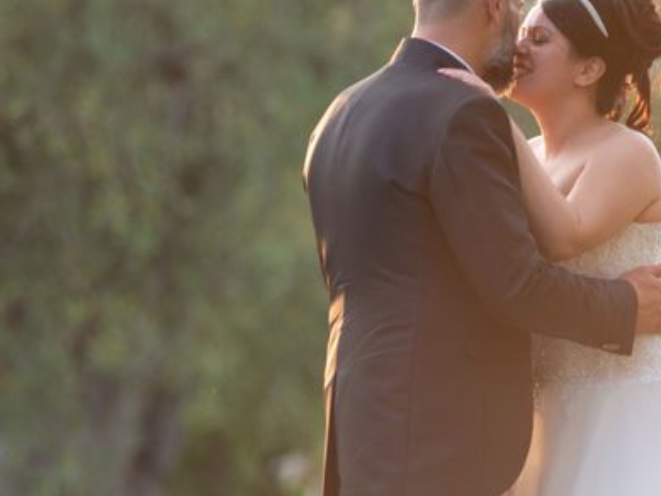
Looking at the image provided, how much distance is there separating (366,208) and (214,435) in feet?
117

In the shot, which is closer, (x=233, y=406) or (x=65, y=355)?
(x=65, y=355)

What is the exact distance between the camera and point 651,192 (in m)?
9.23

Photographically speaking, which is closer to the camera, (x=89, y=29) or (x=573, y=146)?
(x=573, y=146)

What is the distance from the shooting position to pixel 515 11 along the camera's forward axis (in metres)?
8.79

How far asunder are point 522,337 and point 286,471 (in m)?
35.1

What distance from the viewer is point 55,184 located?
2279 centimetres

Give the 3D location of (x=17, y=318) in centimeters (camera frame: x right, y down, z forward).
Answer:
(-189, 43, 2426)

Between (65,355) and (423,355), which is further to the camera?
(65,355)

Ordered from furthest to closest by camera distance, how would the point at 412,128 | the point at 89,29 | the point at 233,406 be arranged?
the point at 233,406, the point at 89,29, the point at 412,128

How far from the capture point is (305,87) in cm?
2352

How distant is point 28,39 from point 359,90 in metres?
13.8

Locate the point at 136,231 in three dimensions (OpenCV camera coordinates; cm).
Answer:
(-111, -9, 2305)

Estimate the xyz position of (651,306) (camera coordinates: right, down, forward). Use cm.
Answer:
(72, 13, 903)

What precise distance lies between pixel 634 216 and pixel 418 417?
0.86 m

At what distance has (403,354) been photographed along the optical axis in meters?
8.59

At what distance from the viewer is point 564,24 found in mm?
9252

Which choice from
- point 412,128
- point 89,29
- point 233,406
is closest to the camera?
point 412,128

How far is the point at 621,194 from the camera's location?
358 inches

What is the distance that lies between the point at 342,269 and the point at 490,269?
22.3 inches

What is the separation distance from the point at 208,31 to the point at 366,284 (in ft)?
46.3

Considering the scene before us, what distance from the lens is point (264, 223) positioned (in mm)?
24290

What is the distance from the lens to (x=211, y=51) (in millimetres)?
22991
